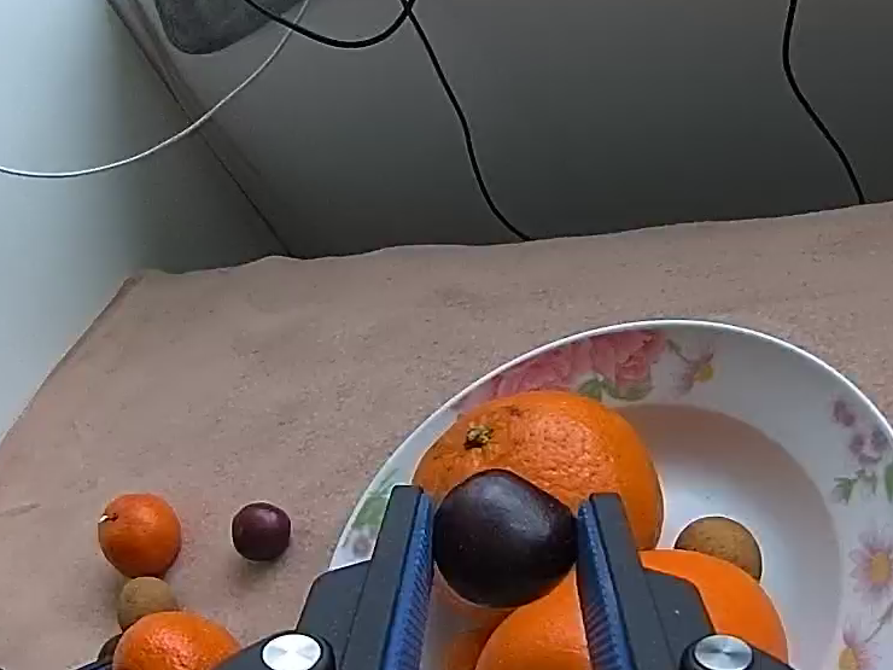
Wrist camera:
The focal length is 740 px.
> To get to the dark plum, must the floral china plate at (876, 528) move right or left in the picture?
A. right
B. left
B. left
> Is the width of the dark plum too great for fingers that open to 6 centimetres?
A. No
B. Yes
A. No
